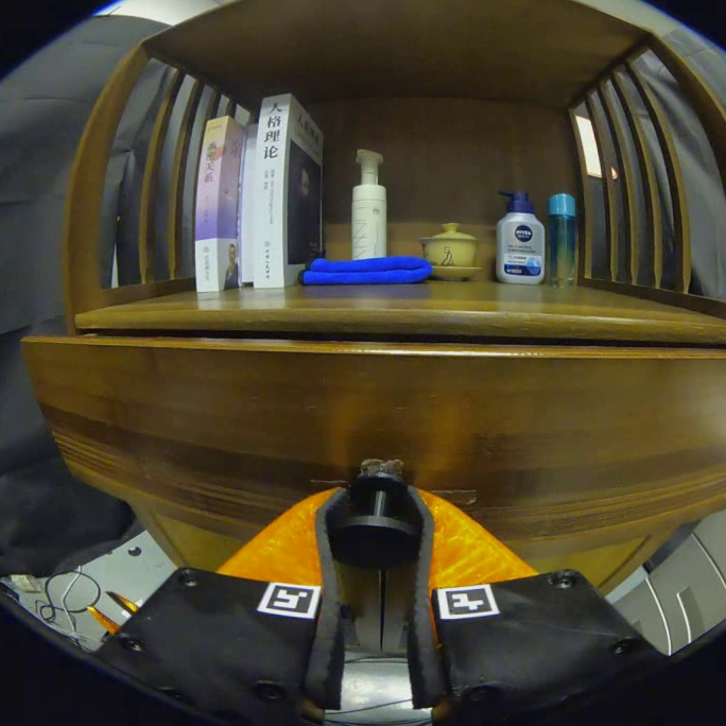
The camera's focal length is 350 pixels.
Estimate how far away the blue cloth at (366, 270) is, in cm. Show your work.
Actual size ≈ 13.3 cm
Edge pixels: (303, 271), (431, 270)
Apparent size = √((431 - 303)² + (271 - 270)²) = 128 px
Depth = focal length × actual size / apparent size = 350 × 13.3 / 128 = 36.4 cm
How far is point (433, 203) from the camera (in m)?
0.46
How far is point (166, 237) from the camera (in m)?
0.32
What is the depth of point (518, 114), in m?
0.38
